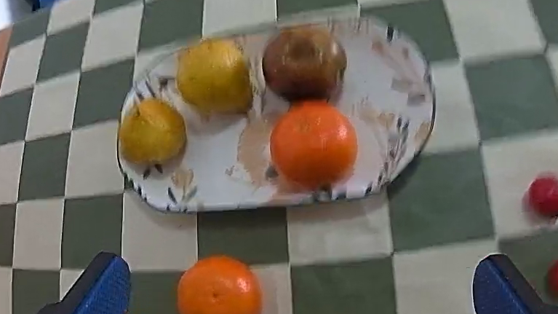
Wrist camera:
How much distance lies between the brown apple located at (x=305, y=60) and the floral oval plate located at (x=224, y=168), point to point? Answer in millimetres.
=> About 116 millimetres.
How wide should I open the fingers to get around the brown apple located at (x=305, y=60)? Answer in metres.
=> Maybe 0.064 metres.
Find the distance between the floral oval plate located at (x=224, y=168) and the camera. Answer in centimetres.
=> 37.2 centimetres or so.
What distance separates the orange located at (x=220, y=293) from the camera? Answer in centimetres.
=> Roughly 29.5 centimetres.
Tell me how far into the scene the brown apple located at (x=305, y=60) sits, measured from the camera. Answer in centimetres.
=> 32.6 centimetres from the camera.
